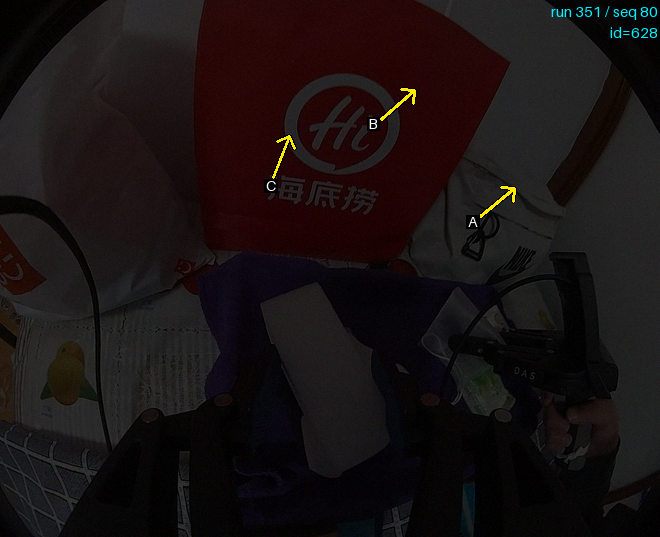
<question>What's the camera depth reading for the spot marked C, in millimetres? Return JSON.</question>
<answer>{"result_mm": 163}</answer>
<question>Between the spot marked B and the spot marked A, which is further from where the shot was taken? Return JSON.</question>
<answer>{"result": "spot marked A"}</answer>
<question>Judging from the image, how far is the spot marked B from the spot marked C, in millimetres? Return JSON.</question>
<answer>{"result_mm": 99}</answer>
